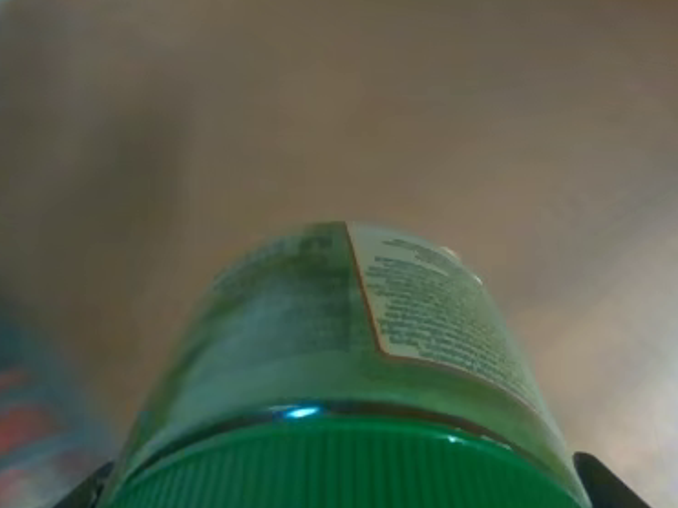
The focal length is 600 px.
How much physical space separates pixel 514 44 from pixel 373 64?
8.6 cm

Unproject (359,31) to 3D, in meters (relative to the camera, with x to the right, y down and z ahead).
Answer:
(0.013, -0.140, 0.378)

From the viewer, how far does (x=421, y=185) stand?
0.365 metres

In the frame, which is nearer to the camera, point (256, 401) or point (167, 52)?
point (256, 401)

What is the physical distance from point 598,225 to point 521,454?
307 mm

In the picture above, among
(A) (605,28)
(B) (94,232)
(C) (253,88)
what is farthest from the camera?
(B) (94,232)

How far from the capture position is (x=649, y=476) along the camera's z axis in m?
0.327

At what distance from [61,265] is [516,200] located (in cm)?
31.8

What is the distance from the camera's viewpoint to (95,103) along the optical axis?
0.427 m

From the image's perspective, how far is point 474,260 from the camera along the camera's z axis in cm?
35.5

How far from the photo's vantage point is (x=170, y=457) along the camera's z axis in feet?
0.202

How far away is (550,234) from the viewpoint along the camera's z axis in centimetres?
34.4

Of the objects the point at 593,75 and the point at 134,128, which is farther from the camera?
the point at 134,128

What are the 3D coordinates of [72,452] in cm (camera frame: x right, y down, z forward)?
(-18.4, 13.7, 40.8)

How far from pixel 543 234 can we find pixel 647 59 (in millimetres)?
114

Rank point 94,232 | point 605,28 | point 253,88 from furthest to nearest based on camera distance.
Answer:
point 94,232, point 253,88, point 605,28

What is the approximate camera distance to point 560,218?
34.3cm

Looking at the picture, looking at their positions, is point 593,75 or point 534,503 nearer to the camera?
point 534,503

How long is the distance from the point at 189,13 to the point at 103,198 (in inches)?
5.53

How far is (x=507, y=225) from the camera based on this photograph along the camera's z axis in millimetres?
351

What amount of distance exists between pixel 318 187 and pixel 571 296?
16.8cm

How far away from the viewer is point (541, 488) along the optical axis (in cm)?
6.0

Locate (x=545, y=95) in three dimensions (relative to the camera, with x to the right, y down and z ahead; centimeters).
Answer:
(12.2, -9.3, 34.7)
